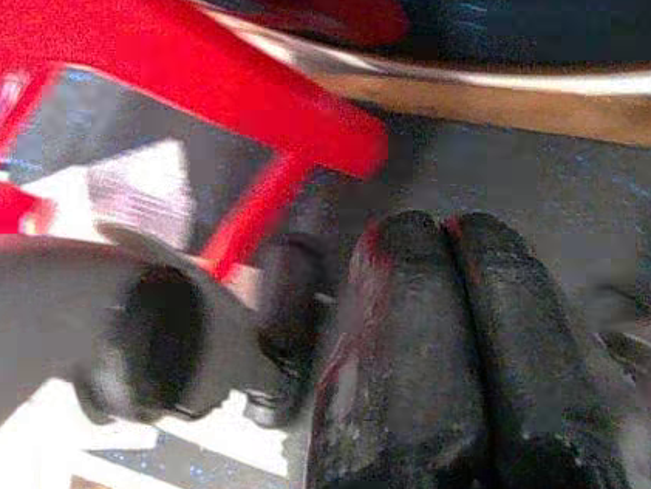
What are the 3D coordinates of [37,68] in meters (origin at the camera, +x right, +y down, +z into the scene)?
(-0.137, -0.084, 0.295)

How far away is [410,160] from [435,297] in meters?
0.566

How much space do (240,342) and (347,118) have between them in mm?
228

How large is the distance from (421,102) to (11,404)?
20.93 inches

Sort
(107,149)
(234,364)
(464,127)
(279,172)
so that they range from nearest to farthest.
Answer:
(234,364) → (279,172) → (464,127) → (107,149)

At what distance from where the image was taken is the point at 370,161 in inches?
24.29

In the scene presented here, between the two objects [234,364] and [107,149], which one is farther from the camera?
[107,149]

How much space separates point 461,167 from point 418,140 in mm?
52

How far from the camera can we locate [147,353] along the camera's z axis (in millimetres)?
314

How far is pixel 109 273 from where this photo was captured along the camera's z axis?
0.944 ft

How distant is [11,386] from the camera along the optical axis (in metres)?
0.227

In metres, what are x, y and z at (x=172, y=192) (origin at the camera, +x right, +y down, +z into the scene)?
(-0.170, -0.058, 0.696)

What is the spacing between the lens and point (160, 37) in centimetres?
33.9

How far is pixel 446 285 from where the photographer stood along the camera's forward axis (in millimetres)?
71

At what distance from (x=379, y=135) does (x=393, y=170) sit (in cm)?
3.9

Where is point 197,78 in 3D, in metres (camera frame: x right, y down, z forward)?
(-0.078, -0.101, 0.375)

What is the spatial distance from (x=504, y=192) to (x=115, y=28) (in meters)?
0.405

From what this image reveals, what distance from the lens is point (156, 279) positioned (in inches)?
12.54

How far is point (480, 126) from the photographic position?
0.604 meters

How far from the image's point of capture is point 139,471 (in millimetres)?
700

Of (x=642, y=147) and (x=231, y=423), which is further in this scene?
(x=231, y=423)

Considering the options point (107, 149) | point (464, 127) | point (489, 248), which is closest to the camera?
point (489, 248)

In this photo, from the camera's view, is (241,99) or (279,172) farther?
(279,172)
